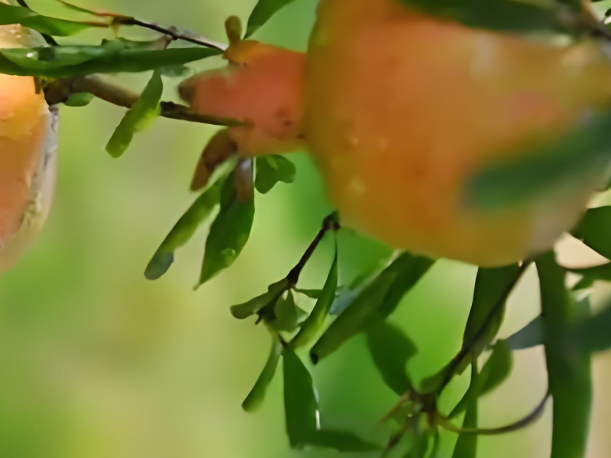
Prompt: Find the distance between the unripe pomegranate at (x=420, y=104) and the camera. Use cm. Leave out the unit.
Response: 29.6

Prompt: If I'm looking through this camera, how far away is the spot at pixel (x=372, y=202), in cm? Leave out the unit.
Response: 30.7

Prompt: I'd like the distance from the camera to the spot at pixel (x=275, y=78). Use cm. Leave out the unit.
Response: 33.2

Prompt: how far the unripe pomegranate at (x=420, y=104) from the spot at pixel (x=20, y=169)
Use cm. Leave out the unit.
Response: 12.6

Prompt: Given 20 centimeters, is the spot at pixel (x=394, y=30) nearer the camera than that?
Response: no

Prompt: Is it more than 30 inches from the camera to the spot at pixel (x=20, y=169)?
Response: no

